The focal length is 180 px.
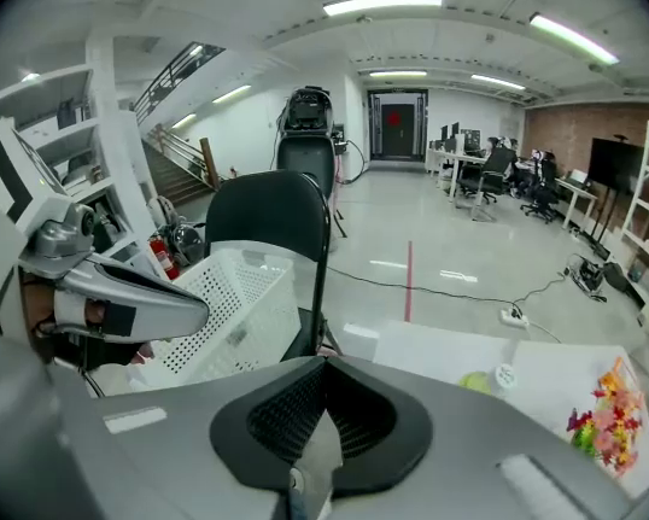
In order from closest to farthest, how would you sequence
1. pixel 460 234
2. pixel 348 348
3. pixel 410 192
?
pixel 348 348 → pixel 460 234 → pixel 410 192

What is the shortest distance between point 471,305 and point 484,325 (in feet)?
0.503

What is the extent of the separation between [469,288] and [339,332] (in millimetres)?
940

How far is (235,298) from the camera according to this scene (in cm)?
52.3

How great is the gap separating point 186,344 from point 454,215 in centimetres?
278.3

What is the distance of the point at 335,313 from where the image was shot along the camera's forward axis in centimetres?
102.5

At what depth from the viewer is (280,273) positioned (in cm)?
40.5

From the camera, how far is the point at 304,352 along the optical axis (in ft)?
1.404

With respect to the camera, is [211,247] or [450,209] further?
[450,209]

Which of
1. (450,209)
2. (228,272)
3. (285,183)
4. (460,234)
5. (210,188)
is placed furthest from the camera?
(210,188)

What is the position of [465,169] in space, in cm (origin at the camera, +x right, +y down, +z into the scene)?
(197.8, -130.2, 205.2)

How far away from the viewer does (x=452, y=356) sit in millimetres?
335

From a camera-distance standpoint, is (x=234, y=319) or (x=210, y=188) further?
(x=210, y=188)

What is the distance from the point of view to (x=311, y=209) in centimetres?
37.4

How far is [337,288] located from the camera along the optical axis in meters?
1.191

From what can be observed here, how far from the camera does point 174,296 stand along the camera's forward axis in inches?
4.35

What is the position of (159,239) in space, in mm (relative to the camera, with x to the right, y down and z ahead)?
(-1499, -199, 1332)

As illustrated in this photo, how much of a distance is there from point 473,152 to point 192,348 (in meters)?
3.610

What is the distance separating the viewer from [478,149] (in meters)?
1.955

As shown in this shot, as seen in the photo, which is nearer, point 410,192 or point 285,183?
point 285,183

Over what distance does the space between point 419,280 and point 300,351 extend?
1.031m

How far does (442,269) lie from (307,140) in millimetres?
1267

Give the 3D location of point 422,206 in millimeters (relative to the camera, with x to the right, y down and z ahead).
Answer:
(1402, -769, 2372)
